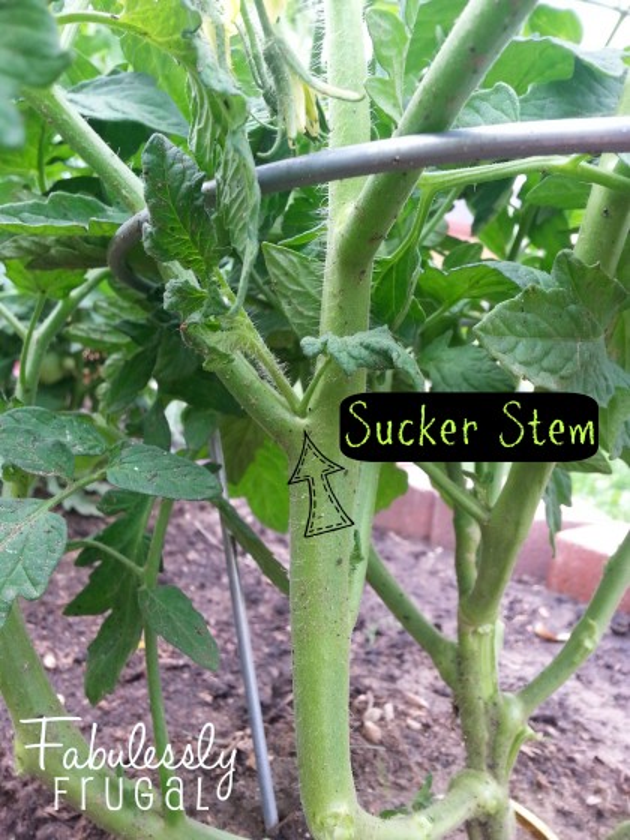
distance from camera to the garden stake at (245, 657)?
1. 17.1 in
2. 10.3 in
1
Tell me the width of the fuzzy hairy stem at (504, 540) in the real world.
0.5 in
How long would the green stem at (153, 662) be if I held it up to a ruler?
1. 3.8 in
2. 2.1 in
1
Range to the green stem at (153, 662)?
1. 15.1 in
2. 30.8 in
1
